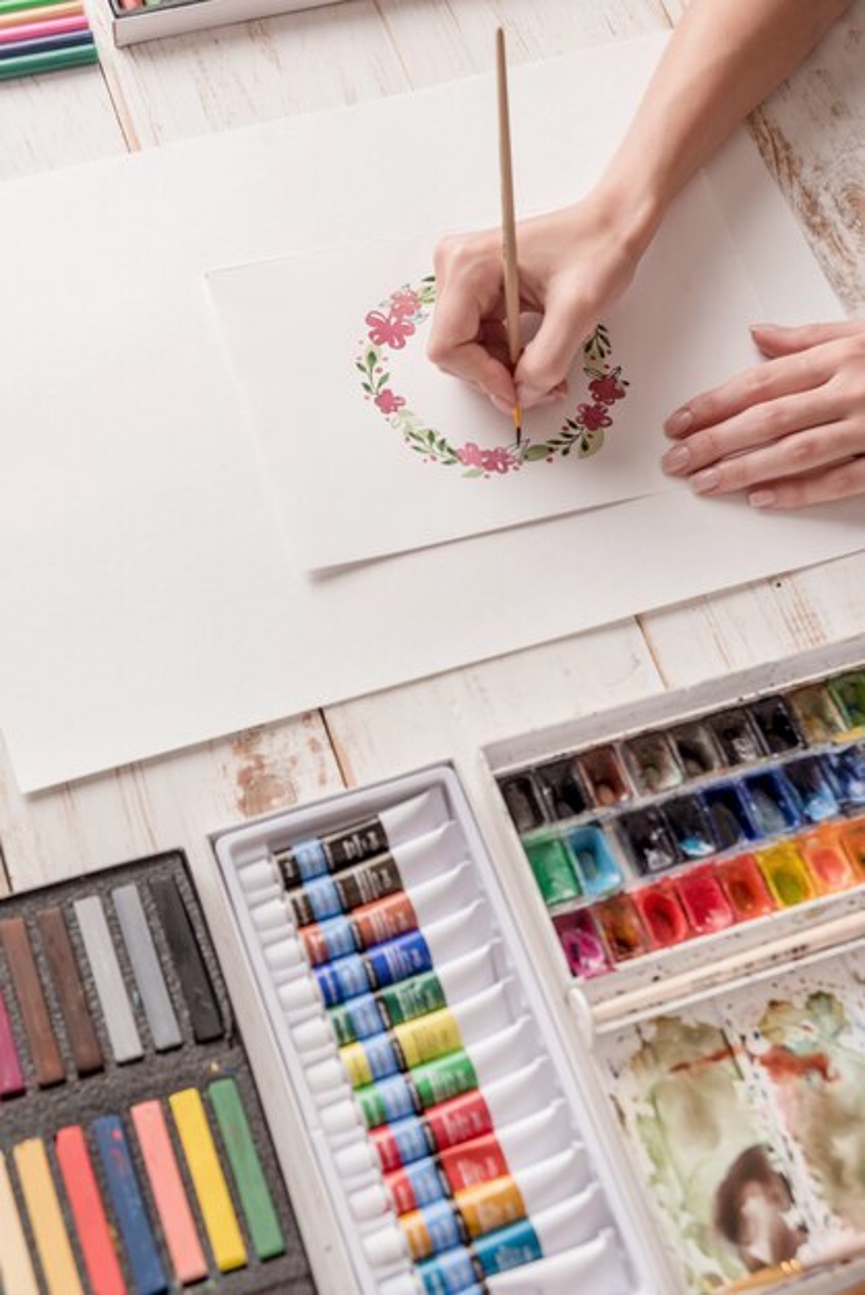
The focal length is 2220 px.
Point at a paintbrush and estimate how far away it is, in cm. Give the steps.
Position in the image: (508, 218)
Opposite edges: (499, 27), (520, 441)
Size in pixels = sqrt((520 - 499)^2 + (441 - 27)^2) = 415 px
Actual size ≈ 17.3 cm
Distance = focal length * actual size / size in pixels = 2220 * 17.3 / 415 = 92.5 cm
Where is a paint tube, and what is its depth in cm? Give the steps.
Position in the image: (489, 1246)
Opposite edges: (369, 1260), (609, 1221)
Size in pixels = sqrt((609 - 369)^2 + (1260 - 1221)^2) = 243 px
Actual size ≈ 9.6 cm
Distance = focal length * actual size / size in pixels = 2220 * 9.6 / 243 = 87.7 cm
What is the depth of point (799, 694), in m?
0.968
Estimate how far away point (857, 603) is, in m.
1.001
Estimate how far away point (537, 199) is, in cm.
106.3
